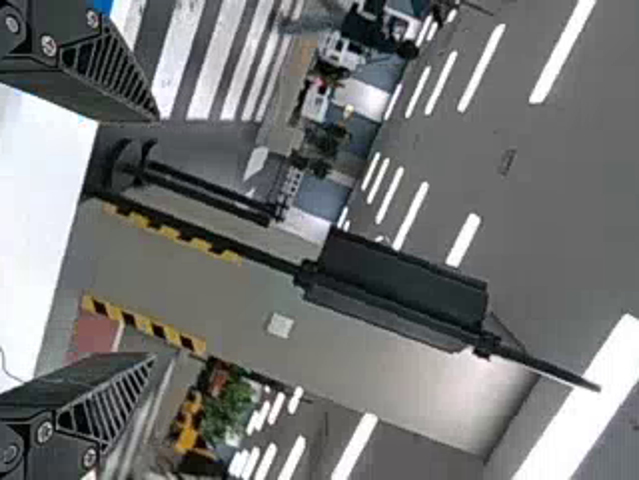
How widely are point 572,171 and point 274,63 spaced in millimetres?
3707

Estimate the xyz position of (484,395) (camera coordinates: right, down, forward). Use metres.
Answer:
(0.959, 0.904, 2.533)

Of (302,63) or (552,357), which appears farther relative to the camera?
(302,63)

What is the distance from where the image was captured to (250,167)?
254.05 inches

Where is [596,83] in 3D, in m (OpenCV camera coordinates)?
(2.008, -1.142, 3.149)

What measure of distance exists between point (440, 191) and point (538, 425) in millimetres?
3744

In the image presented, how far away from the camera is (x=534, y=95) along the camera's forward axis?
407.7cm

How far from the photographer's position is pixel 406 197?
7373 millimetres

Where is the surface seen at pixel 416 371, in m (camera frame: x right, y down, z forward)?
(0.557, 0.755, 2.505)

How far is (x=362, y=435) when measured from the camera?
4.73 metres

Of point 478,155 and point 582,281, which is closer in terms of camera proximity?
point 582,281

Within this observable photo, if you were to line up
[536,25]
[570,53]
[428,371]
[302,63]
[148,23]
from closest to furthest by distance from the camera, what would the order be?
[148,23], [428,371], [570,53], [536,25], [302,63]

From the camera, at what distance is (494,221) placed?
3902 mm

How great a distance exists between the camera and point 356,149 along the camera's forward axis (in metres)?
11.86

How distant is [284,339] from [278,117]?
4676mm

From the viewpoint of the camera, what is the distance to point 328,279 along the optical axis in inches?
64.38

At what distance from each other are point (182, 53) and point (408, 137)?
716.9 centimetres

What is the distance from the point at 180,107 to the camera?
2830 mm

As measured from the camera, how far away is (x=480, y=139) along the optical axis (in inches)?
197.95

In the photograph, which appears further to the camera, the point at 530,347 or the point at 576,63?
the point at 576,63

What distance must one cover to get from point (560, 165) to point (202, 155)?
287.5cm

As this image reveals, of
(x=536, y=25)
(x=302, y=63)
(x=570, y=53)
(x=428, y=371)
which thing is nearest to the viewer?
(x=428, y=371)

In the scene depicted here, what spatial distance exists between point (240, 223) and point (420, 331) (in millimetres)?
1283
